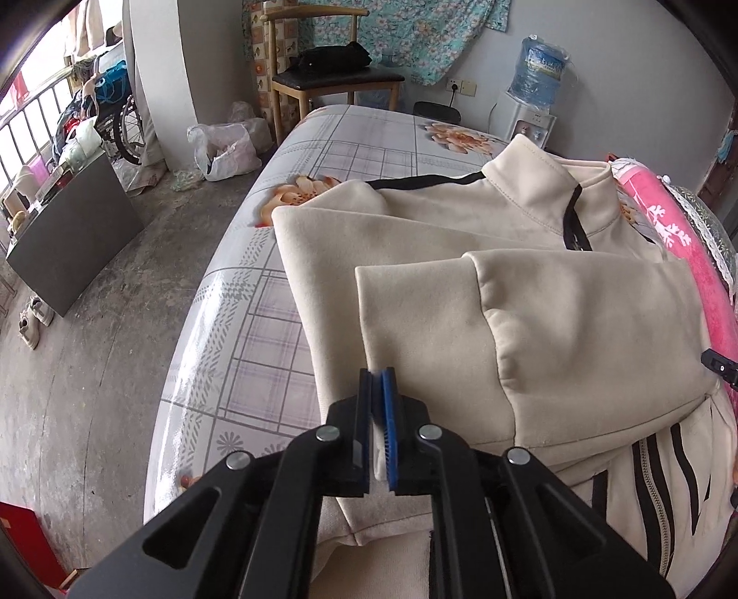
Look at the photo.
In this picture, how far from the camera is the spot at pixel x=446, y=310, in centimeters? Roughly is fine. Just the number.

14

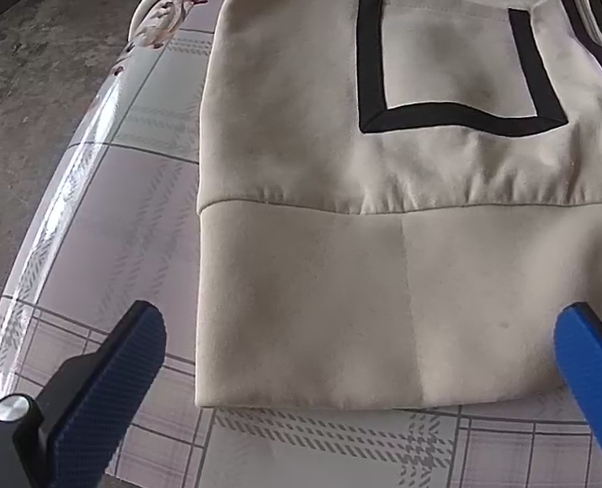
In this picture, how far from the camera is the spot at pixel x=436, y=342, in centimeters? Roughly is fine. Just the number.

19

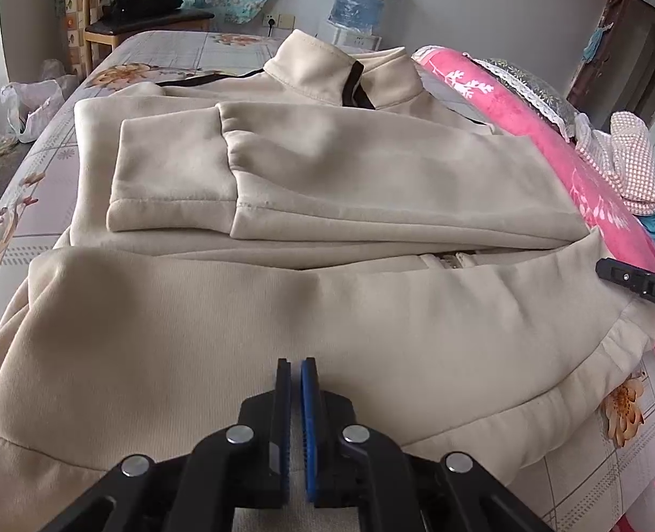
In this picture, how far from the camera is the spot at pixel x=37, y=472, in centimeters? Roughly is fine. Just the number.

6

